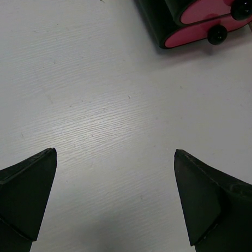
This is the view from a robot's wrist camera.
How far do you reckon point (x=198, y=198) is from the bare desk @ (x=104, y=106)? 24.3 cm
How far do you reckon point (x=179, y=181) is from point (x=225, y=80)? 30.1 cm
How far do you reckon point (x=236, y=135) is from point (x=19, y=70)? 35.9 cm
How far do you reckon point (x=47, y=209) is from point (x=152, y=207)? 14.5 cm
In this image, which is closer: point (x=198, y=198) or the bare desk @ (x=104, y=106)? point (x=198, y=198)
Where along the depth axis is point (x=19, y=70), counting from the camera? 31.3 cm
Which is the closer of the two, point (x=47, y=209) or point (x=179, y=181)? point (x=179, y=181)
